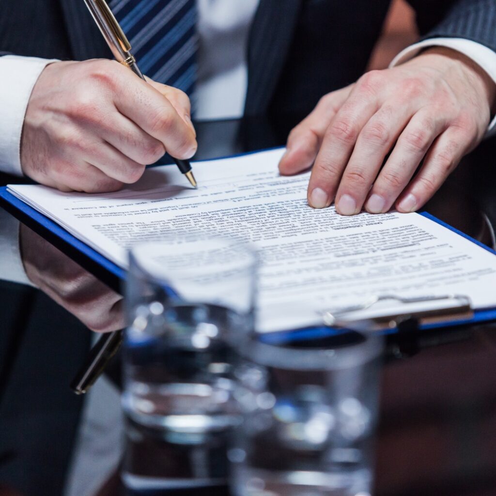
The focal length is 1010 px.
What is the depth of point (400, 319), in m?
0.567
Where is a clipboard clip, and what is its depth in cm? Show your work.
Position in the image: (403, 318)
Endpoints: (324, 319), (471, 306)
Apparent size = sqrt((471 - 324)^2 + (319 - 306)^2) = 148 px
Physical size ≈ 8.4 cm
Distance from the camera = focal length * physical size / apparent size = 1010 * 8.4 / 148 = 57.3 cm
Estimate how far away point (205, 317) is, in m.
0.517
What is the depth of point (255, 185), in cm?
81.5
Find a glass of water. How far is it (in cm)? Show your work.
Position in the image: (184, 357)
Endpoints: (170, 488), (195, 232)
Apparent size = sqrt((195 - 170)^2 + (488 - 232)^2) = 257 px
Physical size ≈ 12.7 cm
Distance from the camera = focal length * physical size / apparent size = 1010 * 12.7 / 257 = 49.9 cm
